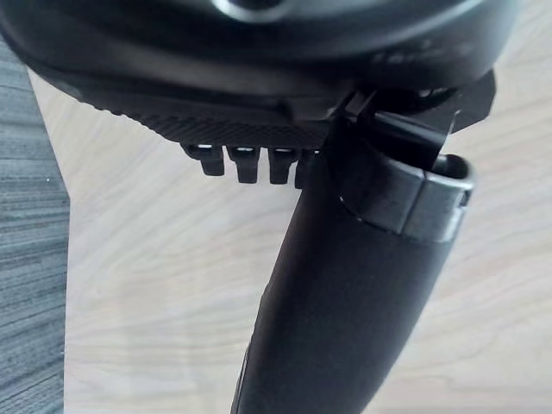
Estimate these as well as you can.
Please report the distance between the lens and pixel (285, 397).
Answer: Approx. 6.2 centimeters
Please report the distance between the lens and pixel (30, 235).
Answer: Approx. 52.6 centimeters
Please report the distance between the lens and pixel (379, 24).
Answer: Approx. 3.5 centimeters
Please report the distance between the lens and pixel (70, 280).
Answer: Approx. 53.4 centimeters
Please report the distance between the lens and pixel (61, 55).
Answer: Approx. 4.0 centimeters
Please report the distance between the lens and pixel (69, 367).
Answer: Approx. 51.6 centimeters
